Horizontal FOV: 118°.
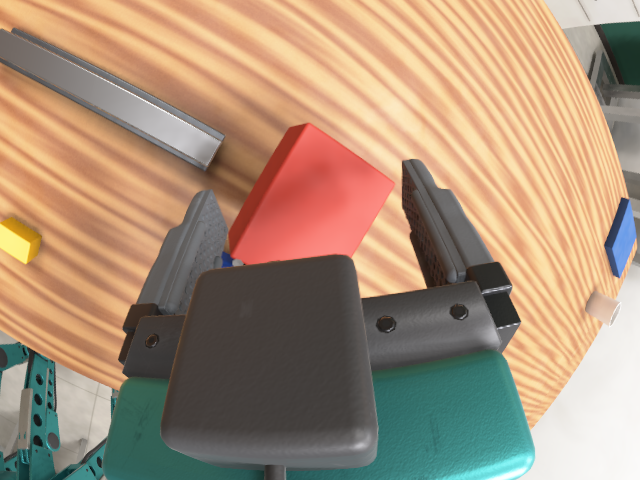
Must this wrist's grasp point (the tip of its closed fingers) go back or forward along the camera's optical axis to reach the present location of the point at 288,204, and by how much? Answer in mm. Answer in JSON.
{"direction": "forward", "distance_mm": 20}

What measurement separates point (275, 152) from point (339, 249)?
7.9 centimetres

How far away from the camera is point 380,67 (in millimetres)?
275

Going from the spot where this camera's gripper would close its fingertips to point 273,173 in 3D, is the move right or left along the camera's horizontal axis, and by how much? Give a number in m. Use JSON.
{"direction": "left", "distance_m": 0.021}

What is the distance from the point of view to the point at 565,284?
20.45 inches

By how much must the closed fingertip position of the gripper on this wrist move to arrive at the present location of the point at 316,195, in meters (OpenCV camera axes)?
(0.004, -0.004, 0.024)

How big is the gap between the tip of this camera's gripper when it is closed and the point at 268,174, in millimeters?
44

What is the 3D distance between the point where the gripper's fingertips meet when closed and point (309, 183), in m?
0.02

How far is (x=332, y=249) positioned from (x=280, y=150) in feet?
0.23

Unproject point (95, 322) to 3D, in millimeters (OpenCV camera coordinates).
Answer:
(-235, 86, 260)

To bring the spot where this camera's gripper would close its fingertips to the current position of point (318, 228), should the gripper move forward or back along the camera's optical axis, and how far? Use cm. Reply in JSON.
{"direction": "forward", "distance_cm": 3.0}

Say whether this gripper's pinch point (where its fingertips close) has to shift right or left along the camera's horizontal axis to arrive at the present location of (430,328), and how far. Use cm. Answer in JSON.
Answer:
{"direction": "right", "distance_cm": 3.1}

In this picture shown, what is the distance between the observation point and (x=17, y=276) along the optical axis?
21.6 cm

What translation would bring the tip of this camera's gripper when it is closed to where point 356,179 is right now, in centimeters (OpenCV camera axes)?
(2.8, -1.4, 2.8)

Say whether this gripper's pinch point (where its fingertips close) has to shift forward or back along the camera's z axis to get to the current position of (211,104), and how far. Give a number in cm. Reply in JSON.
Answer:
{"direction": "forward", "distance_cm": 8.4}

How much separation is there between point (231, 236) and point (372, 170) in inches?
3.93

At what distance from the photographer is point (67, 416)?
3.257 ft

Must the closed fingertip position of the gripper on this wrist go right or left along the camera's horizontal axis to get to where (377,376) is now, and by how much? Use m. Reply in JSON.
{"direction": "right", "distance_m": 0.017}

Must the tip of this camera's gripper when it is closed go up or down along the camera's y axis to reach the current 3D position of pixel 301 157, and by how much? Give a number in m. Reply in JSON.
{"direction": "up", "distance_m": 0.024}

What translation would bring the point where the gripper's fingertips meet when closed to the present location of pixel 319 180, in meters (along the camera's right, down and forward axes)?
(0.005, -0.012, 0.021)
